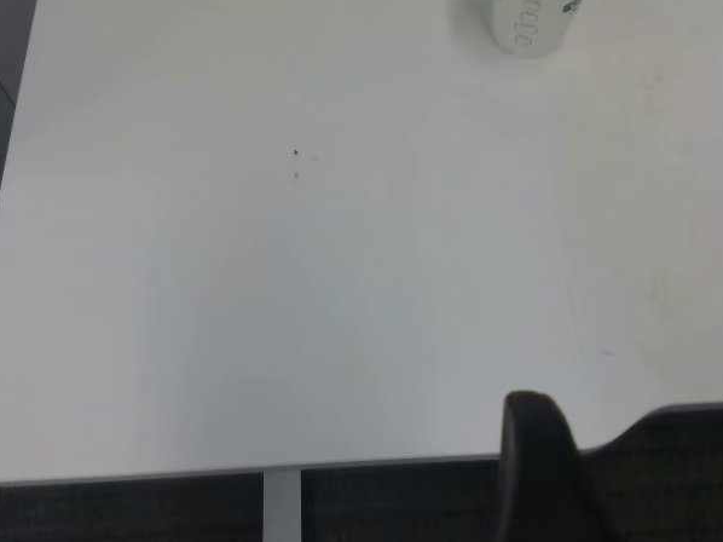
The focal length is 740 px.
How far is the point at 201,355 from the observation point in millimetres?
492

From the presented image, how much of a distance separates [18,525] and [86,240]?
92.4cm

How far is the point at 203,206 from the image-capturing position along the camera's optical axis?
21.40 inches

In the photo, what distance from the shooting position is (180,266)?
522 millimetres

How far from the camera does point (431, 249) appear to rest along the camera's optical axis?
52.2 centimetres

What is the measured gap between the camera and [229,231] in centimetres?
53.4

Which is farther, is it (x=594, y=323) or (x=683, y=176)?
(x=683, y=176)

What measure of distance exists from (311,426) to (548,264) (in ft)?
0.65

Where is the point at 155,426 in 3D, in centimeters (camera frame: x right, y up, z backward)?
(-13.0, -9.8, -47.2)

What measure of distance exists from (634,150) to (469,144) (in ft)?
0.40

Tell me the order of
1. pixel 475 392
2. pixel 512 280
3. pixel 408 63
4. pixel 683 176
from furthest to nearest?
1. pixel 408 63
2. pixel 683 176
3. pixel 512 280
4. pixel 475 392

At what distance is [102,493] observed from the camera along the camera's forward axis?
49.98 inches

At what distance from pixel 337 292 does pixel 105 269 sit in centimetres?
16.3

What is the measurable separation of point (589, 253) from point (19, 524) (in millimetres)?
1122

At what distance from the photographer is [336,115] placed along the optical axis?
0.58 metres

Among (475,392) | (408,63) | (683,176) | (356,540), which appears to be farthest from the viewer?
(356,540)

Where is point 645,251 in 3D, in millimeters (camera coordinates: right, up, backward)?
(198, 14, -518)

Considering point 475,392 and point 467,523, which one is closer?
point 475,392

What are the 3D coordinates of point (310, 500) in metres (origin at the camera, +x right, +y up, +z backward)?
(-0.086, -0.386, -1.248)

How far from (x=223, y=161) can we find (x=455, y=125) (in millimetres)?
179

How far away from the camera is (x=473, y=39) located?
0.61m

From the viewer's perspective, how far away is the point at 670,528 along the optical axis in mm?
1197
